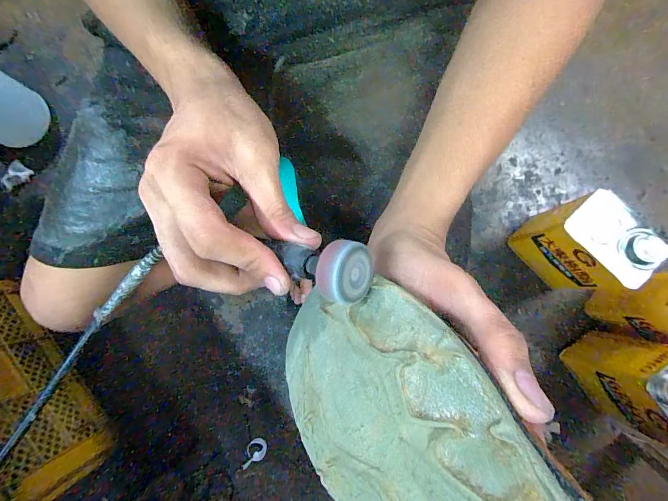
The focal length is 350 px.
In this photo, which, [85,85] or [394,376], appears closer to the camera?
[394,376]

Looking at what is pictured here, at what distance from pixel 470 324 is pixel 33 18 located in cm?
139.2

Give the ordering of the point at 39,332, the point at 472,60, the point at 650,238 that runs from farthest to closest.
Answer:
the point at 39,332 > the point at 650,238 > the point at 472,60

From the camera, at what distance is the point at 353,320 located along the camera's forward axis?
0.190 meters

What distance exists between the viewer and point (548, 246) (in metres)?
0.697

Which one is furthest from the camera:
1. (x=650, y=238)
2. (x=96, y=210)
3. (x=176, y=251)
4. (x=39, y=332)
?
(x=39, y=332)

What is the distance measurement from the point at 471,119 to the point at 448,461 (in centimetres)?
19.6

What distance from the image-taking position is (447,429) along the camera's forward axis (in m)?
0.148

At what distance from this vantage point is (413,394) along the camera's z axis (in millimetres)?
158

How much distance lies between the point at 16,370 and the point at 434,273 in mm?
911

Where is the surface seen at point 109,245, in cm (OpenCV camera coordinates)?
(-24.0, -0.6, 37.2)

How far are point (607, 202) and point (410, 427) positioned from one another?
662 millimetres

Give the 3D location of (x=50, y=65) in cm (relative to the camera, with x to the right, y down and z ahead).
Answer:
(-79.1, -51.7, 95.9)

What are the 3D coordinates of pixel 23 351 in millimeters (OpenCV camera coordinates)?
(-675, 219, 763)

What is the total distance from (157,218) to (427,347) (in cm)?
16.0

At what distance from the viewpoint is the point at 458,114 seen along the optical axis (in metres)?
0.234

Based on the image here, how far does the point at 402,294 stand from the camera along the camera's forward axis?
0.174m

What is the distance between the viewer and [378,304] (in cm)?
18.0

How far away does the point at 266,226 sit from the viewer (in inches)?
8.27

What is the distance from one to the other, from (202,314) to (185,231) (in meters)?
0.713

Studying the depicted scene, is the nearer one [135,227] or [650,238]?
[135,227]

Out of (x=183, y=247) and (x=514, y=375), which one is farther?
(x=183, y=247)

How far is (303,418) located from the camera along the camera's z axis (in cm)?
21.3
